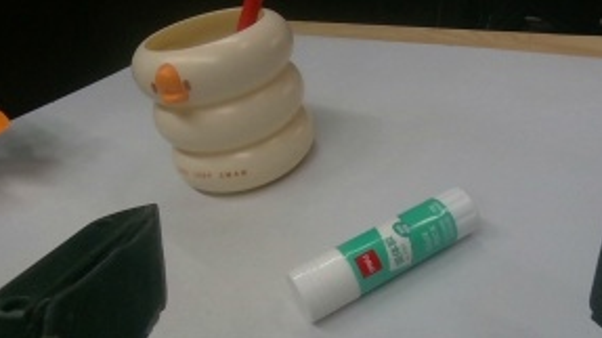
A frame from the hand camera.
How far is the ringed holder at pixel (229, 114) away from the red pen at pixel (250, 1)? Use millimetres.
They're about 82 millimeters apart.
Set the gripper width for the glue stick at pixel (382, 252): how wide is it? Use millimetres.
Roughly 25 millimeters.
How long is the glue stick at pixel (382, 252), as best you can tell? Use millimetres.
About 97 millimeters, I think.
